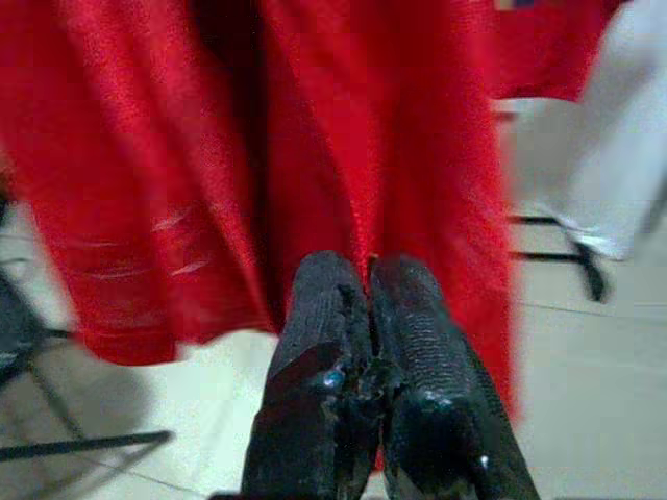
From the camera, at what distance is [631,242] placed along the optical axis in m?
0.958

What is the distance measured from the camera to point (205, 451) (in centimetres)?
84.0

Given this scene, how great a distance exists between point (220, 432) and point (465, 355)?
2.994 feet

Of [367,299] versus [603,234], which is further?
[603,234]

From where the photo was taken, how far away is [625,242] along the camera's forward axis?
3.188 ft

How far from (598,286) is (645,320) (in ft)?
0.360

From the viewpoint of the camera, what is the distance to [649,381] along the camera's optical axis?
810 millimetres

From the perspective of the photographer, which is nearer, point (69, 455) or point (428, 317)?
point (428, 317)

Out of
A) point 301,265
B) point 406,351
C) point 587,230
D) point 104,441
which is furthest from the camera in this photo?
point 587,230

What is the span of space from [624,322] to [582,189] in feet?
1.083

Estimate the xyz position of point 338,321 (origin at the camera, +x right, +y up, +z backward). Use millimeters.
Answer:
(1, -12, -66)

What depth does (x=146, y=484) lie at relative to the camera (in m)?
0.816

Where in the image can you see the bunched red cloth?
[397, 134]

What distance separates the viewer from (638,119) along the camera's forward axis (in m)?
0.835

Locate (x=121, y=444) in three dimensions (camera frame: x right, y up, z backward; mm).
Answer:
(-381, -365, -765)

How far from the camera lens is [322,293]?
72mm

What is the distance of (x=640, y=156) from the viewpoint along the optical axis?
85.8 centimetres
